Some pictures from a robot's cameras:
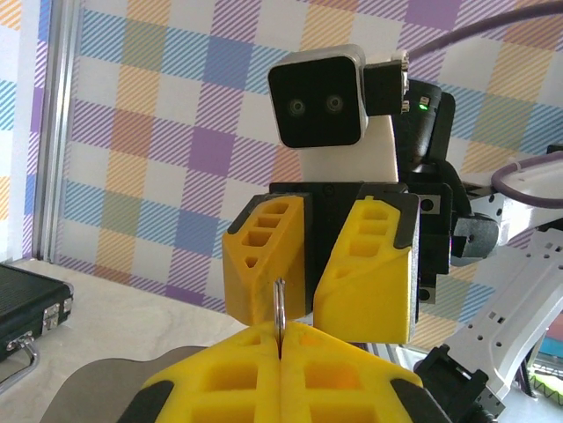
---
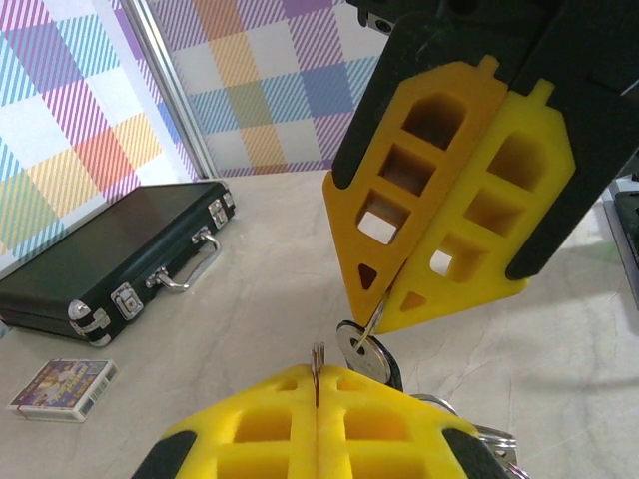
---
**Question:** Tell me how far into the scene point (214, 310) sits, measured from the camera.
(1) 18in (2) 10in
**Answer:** 1

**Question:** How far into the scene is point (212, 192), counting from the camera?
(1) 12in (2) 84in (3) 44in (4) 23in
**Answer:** 4

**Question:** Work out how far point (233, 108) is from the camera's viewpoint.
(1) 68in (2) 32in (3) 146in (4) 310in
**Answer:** 2

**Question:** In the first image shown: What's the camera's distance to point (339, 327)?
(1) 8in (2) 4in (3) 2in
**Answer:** 2

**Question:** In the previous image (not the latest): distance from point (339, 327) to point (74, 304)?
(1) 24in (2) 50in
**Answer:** 1

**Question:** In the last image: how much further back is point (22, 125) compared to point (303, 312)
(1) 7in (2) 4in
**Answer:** 1

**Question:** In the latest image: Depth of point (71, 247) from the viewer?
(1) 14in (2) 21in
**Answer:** 2

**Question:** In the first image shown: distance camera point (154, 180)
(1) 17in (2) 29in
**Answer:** 2

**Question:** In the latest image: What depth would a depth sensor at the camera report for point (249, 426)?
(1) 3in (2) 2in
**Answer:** 1

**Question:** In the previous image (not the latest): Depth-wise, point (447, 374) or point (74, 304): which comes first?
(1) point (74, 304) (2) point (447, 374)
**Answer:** 2

